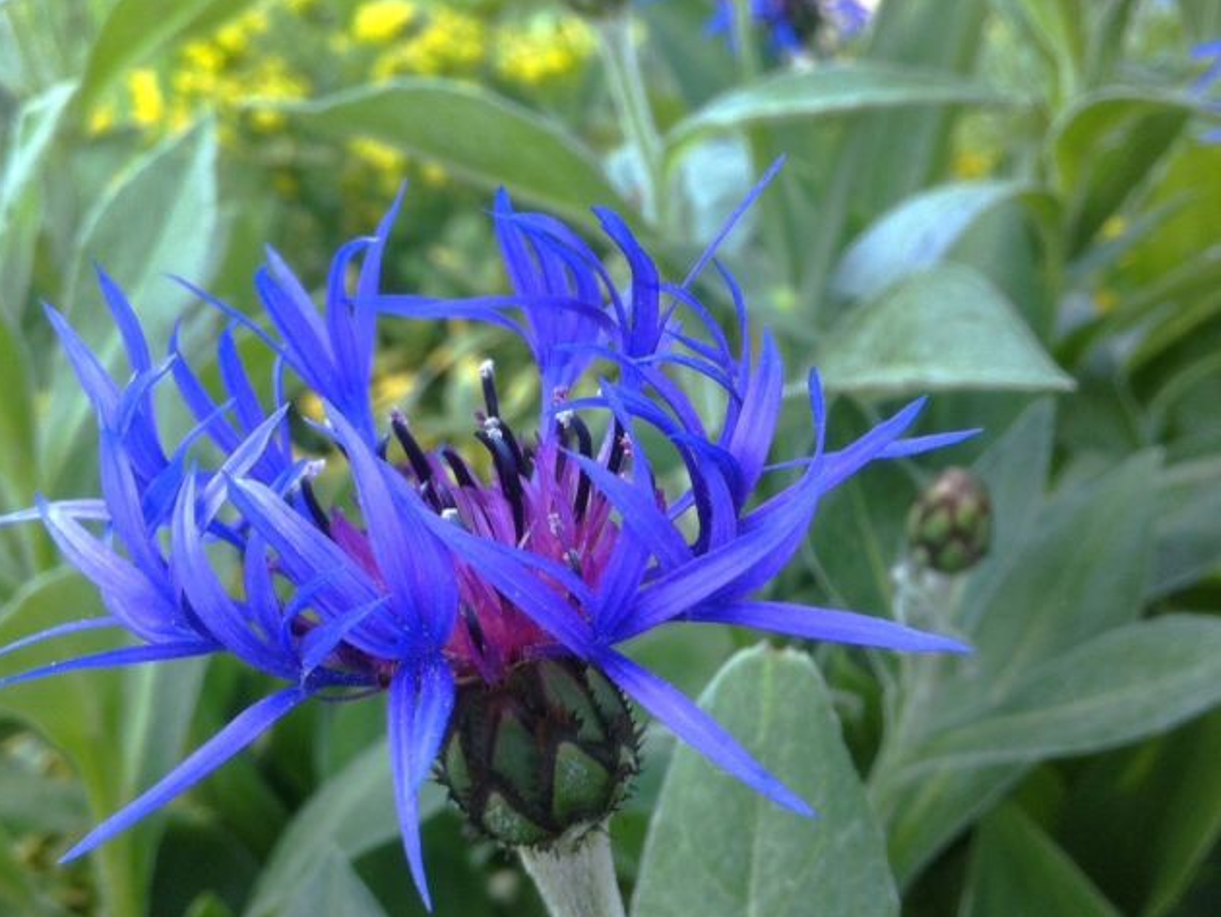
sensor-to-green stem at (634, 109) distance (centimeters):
32
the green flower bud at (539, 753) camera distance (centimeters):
18
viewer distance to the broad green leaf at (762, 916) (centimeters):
23
